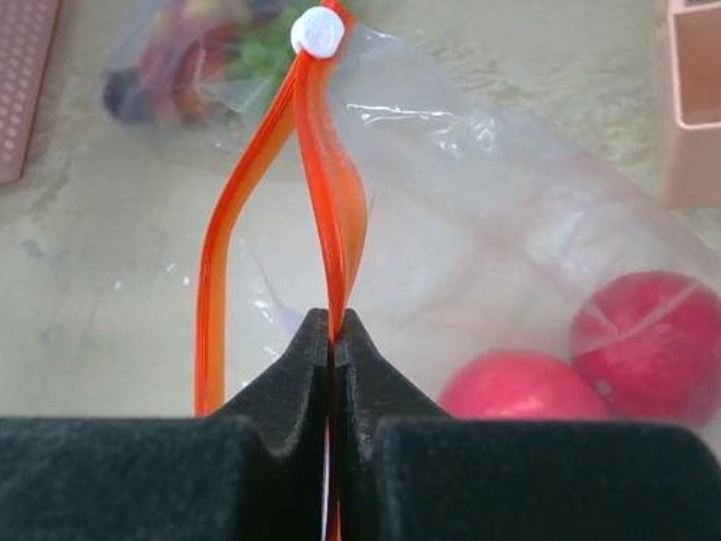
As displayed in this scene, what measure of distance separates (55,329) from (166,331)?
0.12m

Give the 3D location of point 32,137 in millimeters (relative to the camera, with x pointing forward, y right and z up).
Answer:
(574, -345, 139)

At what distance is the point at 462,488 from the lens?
0.03 meters

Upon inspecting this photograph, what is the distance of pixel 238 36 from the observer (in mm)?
406

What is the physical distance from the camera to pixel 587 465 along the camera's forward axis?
0.111ft

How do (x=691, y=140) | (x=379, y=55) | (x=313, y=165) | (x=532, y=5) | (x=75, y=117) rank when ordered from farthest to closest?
1. (x=75, y=117)
2. (x=379, y=55)
3. (x=532, y=5)
4. (x=691, y=140)
5. (x=313, y=165)

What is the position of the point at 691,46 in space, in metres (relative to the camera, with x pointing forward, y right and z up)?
(0.280, 0.162, 0.110)

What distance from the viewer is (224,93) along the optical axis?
1.239ft

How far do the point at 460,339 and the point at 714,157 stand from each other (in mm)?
157

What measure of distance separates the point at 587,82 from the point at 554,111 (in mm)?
27

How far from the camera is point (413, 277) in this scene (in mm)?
359

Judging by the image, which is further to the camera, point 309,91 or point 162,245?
point 162,245

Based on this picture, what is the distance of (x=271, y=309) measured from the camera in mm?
402

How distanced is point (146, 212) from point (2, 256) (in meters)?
0.18

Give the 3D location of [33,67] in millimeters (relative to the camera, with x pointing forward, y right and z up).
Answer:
(587, -352, 219)

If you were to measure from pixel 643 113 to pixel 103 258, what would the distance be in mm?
425

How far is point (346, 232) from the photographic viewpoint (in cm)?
14.0

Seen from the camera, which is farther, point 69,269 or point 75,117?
point 75,117

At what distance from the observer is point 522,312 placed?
0.33 metres

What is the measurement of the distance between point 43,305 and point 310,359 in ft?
1.55

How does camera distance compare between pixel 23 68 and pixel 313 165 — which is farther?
pixel 23 68

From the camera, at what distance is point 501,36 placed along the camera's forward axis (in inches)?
15.74

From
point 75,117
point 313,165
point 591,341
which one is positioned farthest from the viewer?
point 75,117
